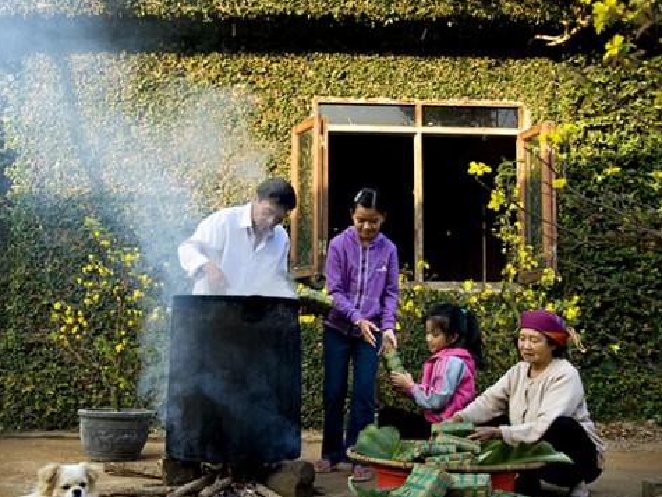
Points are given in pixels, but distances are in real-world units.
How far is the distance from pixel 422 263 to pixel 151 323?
8.26 feet

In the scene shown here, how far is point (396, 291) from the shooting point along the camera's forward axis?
538 centimetres

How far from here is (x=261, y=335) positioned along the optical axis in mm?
4276

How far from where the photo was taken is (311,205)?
303 inches

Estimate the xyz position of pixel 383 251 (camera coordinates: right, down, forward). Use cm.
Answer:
(33, 2, 531)

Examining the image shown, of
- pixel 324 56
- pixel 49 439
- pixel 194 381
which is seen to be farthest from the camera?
pixel 324 56

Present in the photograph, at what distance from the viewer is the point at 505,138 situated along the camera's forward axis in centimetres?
910

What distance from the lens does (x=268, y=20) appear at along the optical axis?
26.7ft

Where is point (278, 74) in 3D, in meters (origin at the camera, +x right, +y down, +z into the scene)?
(-0.52, -1.69, 8.34)

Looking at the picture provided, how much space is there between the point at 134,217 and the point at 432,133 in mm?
2988

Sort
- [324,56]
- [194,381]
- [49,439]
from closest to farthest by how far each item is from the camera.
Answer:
[194,381], [49,439], [324,56]

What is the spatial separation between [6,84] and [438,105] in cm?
421

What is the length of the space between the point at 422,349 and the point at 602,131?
2.81 metres

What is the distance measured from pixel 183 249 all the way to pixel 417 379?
12.1 feet

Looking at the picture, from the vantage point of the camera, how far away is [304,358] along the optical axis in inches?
303

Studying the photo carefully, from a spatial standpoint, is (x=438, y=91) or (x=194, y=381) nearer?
(x=194, y=381)

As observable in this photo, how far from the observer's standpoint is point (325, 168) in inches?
300

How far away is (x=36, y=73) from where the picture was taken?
823 cm

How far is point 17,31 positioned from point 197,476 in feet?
17.9

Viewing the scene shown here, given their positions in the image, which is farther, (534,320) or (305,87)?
(305,87)

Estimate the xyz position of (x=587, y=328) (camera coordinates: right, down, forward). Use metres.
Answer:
(2.42, 0.76, 8.13)

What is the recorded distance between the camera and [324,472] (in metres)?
5.23

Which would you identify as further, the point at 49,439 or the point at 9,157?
the point at 9,157
